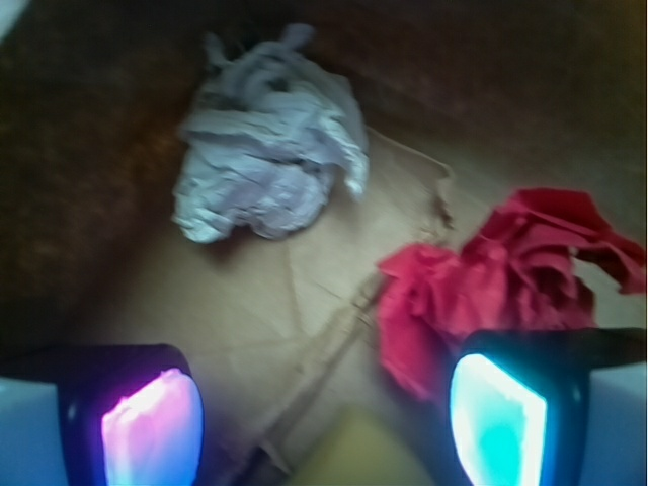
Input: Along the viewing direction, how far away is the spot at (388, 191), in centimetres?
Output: 11.1 centimetres
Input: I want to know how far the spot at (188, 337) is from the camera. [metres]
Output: 0.108 metres
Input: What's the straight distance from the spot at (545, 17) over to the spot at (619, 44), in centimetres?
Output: 1.9 centimetres
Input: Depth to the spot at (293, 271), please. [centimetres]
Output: 10.9 centimetres
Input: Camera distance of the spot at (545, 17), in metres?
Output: 0.076 metres
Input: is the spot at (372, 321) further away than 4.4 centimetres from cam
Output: yep
